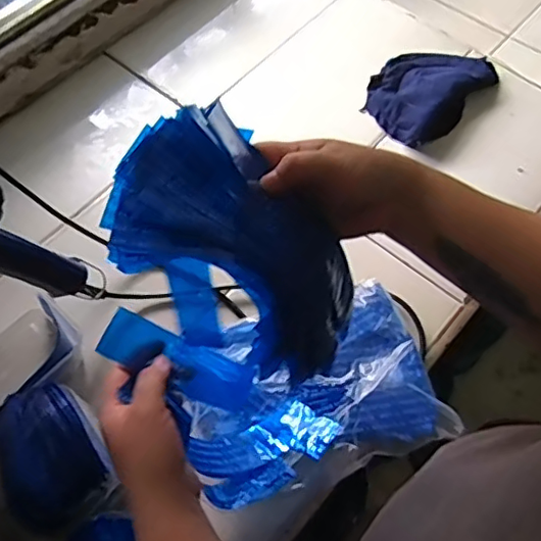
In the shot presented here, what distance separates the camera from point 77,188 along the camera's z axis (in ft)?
2.253

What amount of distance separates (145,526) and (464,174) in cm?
51.7

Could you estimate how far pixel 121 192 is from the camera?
1.167 ft

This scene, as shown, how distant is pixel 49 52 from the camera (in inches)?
28.76

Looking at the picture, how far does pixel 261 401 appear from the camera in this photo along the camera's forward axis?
531mm

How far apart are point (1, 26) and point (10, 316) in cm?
35.2

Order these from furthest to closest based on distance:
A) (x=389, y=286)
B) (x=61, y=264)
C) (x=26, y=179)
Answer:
1. (x=26, y=179)
2. (x=389, y=286)
3. (x=61, y=264)

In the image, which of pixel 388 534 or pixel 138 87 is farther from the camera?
pixel 138 87

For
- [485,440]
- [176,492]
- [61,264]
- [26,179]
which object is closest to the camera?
[176,492]

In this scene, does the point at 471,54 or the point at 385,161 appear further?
the point at 471,54

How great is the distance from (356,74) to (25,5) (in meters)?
0.458

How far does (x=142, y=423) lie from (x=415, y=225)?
0.233 metres

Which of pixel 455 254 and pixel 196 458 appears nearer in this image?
pixel 455 254

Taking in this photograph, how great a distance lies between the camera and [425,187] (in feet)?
1.356

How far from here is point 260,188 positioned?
0.391m

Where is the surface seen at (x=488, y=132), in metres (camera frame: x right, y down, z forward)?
(0.266, -0.169, 0.711)

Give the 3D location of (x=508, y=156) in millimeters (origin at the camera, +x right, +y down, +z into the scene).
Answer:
(283, -135, 690)

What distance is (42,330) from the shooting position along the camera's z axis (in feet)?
1.962

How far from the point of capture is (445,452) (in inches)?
18.13

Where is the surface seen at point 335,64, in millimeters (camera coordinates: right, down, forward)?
(98, -310, 877)

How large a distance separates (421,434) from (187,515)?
23.6 cm

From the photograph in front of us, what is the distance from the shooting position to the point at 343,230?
0.429m
